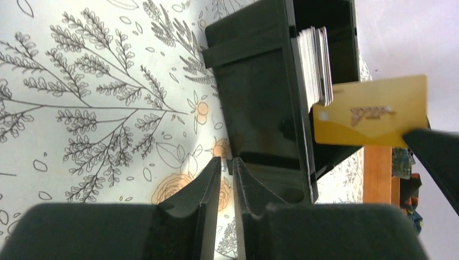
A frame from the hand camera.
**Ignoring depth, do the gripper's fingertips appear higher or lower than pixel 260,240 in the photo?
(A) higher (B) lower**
(A)

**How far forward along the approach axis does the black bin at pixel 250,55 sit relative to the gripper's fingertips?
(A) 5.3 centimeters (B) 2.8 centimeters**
(A)

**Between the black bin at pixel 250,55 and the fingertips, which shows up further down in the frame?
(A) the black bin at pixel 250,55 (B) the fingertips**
(B)

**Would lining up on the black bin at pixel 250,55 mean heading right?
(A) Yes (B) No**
(A)

